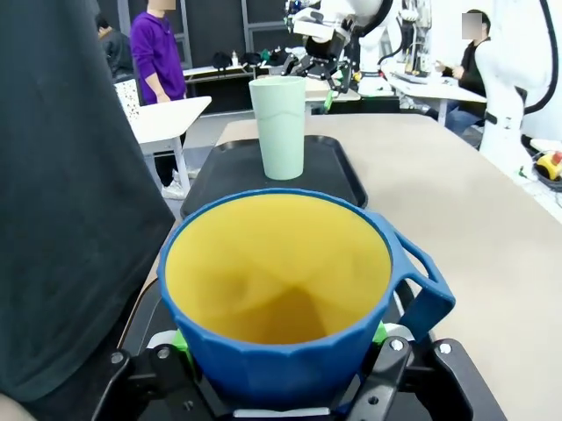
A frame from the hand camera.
Operator: What distance separates point (225,20) from the camera?
Robot: 393.8cm.
Operator: i need the depth for point (508,217)
Robot: 38.3cm.
Operator: What's the depth of point (407,286) in this frame?
Robot: 27.8cm.
Operator: Is point (362,407) or is point (206,146) the farther one from the camera?
Robot: Point (206,146).
